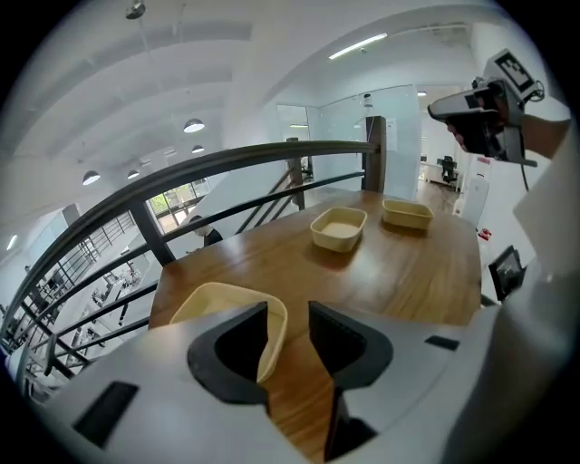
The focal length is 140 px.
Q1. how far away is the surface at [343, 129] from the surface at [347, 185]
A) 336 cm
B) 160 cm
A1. B

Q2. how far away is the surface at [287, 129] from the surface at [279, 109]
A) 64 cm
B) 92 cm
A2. A

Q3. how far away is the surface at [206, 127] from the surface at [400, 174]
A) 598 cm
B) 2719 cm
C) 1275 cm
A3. A

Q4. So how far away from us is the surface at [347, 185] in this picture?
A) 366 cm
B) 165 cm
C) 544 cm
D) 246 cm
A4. A

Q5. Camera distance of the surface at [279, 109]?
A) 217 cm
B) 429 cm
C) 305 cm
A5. C

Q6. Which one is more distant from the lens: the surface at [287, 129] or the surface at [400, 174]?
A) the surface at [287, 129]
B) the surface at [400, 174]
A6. A

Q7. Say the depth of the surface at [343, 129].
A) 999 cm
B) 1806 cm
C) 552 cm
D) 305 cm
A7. D

